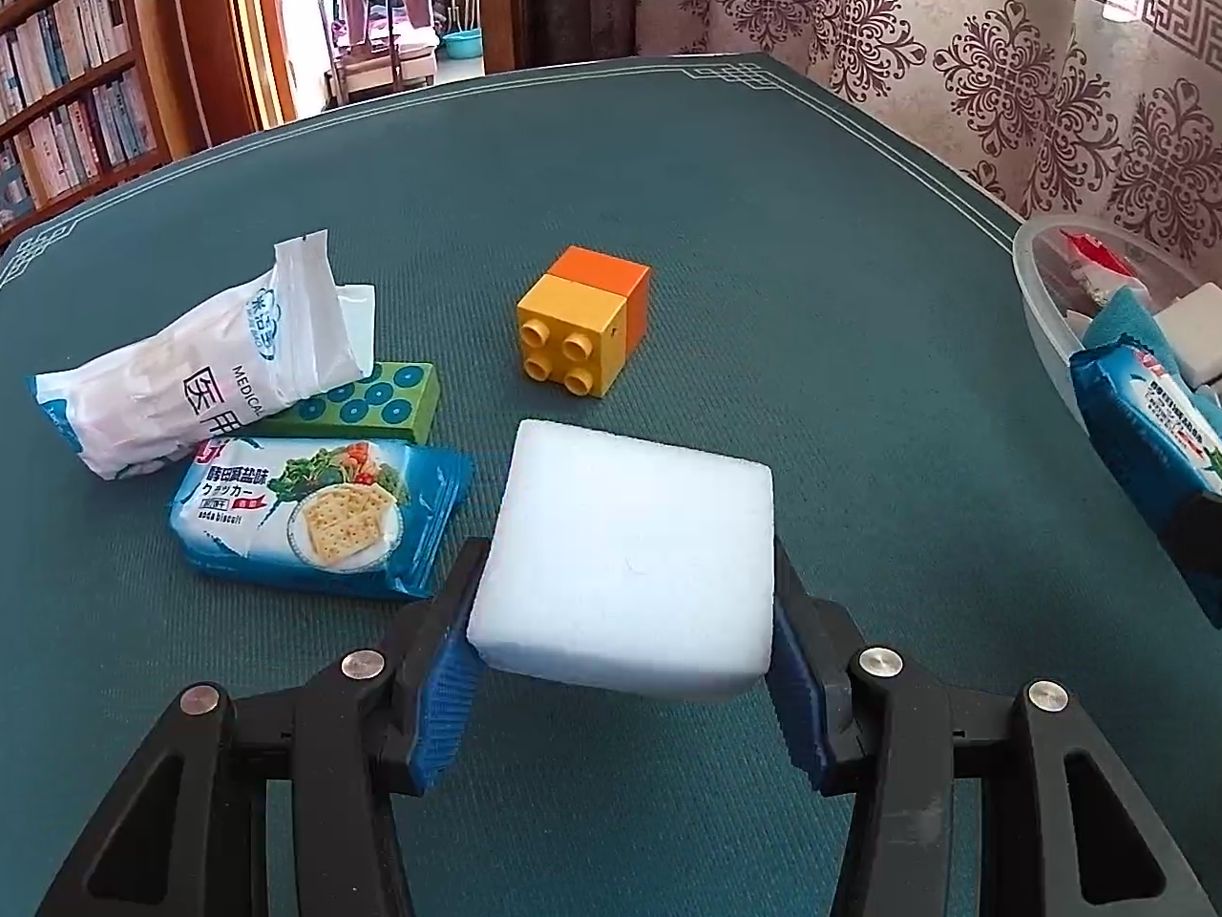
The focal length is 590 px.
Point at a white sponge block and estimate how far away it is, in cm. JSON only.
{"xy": [630, 571], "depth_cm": 9.2}
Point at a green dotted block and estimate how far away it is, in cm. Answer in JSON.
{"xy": [391, 403], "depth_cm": 17.9}
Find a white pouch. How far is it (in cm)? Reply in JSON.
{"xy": [290, 334], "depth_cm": 15.2}
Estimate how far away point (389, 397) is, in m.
0.18
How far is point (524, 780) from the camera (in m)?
0.12
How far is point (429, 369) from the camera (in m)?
0.19
